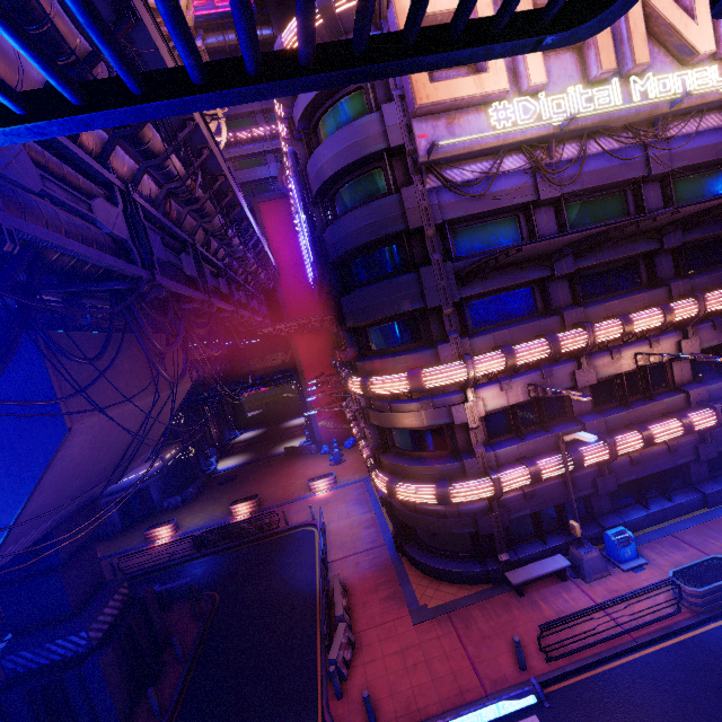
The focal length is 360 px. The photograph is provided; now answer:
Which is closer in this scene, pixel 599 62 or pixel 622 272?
pixel 599 62

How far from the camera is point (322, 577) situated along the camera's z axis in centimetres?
1603

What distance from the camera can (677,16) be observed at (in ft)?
41.7

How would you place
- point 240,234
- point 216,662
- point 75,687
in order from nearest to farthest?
1. point 75,687
2. point 216,662
3. point 240,234

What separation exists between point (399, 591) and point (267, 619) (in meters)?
6.16

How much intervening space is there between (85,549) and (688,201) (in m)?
29.2

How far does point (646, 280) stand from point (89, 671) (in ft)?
85.6

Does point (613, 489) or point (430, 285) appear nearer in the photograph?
point (430, 285)

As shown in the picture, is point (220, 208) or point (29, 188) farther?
point (220, 208)

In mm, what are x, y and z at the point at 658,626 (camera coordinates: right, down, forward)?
(9508, 8498, 11547)

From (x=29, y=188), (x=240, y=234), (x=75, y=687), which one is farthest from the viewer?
(x=240, y=234)

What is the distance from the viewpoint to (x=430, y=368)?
13.7 metres

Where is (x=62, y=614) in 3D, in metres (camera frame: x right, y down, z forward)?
(-10.67, 9.06, 12.91)

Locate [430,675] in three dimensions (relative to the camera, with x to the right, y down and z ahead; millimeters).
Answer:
(2275, 10301, 11836)

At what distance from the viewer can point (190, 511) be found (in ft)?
101

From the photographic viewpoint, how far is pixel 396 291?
46.2ft

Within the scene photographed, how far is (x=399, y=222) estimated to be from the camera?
44.8 feet

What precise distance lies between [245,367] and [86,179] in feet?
102

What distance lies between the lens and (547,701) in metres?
10.4

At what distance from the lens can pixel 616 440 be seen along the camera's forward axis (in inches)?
571

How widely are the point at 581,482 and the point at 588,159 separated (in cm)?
1321

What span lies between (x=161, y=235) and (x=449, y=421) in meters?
12.3

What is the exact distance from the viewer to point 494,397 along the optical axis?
47.7 feet
